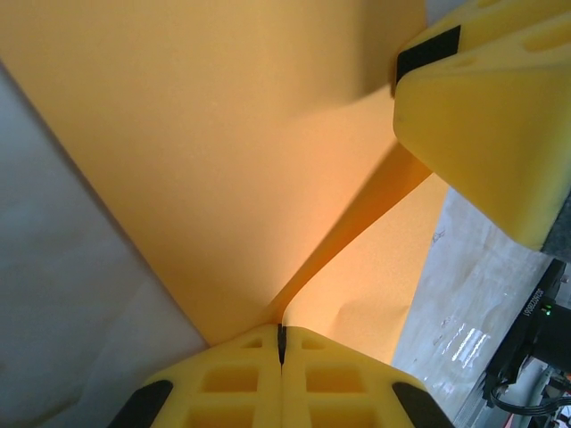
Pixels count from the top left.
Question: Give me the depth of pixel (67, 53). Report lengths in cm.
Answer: 4.7

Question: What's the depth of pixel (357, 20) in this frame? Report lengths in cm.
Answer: 8.1

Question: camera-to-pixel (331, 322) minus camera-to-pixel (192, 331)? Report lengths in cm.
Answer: 3.9

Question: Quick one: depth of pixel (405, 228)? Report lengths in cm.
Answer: 12.9

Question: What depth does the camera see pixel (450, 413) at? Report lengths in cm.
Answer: 27.4

